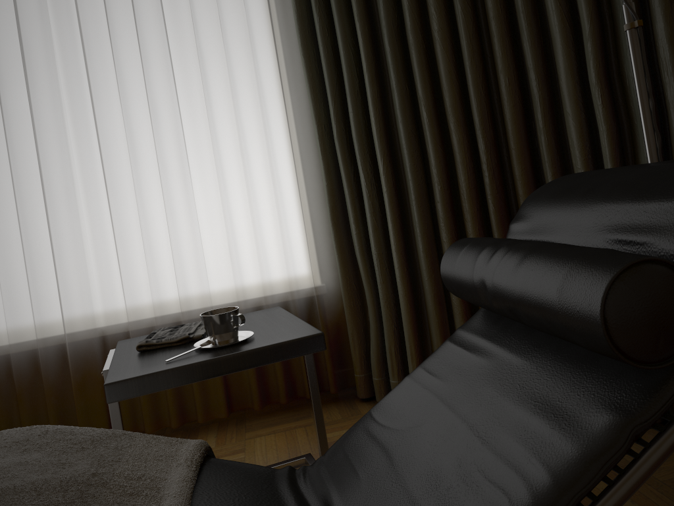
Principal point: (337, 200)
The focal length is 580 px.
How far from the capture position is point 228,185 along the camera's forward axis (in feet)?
7.84

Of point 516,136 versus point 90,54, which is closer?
point 516,136

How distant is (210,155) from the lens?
2.39m

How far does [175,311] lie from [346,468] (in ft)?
4.90

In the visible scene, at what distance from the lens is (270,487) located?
1.03m

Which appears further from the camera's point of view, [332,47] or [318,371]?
[318,371]

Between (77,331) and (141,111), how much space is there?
2.95ft

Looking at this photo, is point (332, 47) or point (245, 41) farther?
point (245, 41)

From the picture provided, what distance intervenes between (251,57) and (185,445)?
1704 mm

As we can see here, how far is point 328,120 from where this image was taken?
2347 mm

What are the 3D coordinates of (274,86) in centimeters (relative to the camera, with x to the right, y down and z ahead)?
(-26, -48, 245)

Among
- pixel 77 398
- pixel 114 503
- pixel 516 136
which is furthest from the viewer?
pixel 77 398

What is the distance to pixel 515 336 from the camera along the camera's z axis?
3.29ft

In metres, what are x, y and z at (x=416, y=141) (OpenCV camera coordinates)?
(0.29, -0.21, 2.09)

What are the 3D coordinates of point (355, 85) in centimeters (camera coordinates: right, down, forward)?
(7, -43, 221)

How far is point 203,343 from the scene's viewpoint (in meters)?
1.40

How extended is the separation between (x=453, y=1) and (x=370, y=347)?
133 centimetres

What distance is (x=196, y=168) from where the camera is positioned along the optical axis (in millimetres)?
2393

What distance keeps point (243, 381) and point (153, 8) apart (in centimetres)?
157

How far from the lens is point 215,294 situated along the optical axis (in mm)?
2393

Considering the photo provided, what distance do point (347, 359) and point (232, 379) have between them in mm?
484

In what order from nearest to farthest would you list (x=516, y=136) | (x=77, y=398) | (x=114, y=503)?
1. (x=114, y=503)
2. (x=516, y=136)
3. (x=77, y=398)

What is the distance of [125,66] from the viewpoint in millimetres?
2341
